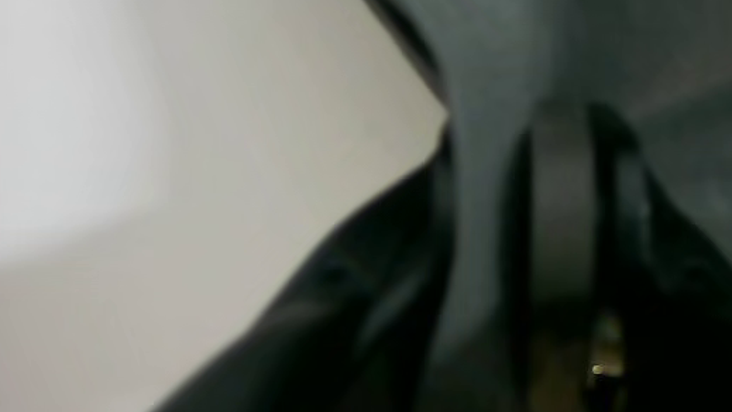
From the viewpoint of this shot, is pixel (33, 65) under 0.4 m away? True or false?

True

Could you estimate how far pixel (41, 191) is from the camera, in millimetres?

It's about 166 mm away.

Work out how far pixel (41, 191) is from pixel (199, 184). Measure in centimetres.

Approximately 3.3 cm.

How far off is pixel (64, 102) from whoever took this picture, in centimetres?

Roughly 15.8 cm from the viewpoint.

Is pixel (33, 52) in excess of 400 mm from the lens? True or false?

False

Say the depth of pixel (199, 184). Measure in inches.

Approximately 6.1 in.

